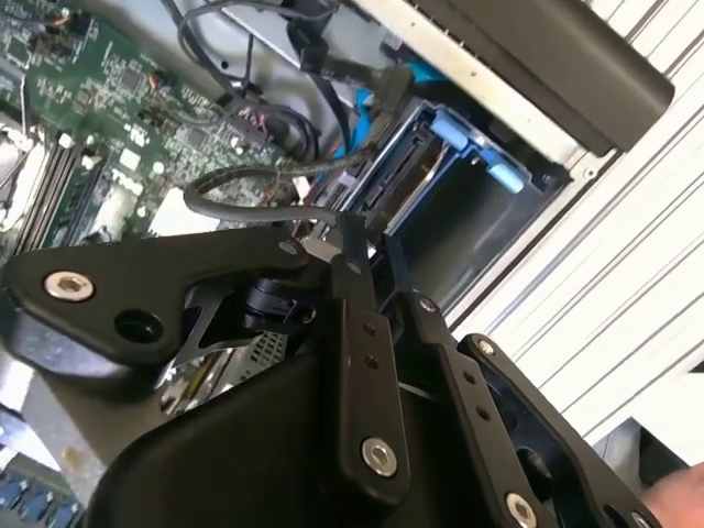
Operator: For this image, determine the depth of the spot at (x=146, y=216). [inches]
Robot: 13.8 inches
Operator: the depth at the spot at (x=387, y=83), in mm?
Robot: 139 millimeters
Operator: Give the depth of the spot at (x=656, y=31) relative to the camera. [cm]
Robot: 28.7 centimeters
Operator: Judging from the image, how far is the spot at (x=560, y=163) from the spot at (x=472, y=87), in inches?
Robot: 1.9 inches
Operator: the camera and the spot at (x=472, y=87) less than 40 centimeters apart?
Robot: Yep
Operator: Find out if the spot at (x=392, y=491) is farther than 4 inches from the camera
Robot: Nope
